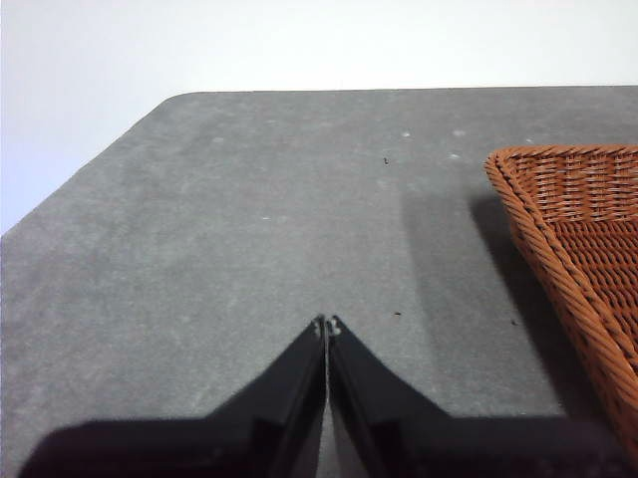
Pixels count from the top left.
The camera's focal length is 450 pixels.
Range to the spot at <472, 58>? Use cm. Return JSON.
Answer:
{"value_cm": 69.2}
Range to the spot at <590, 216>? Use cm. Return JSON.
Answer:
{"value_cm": 36.7}
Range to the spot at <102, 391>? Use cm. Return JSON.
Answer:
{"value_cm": 25.2}
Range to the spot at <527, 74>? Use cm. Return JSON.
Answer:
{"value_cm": 70.1}
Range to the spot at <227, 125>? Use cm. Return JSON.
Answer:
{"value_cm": 60.7}
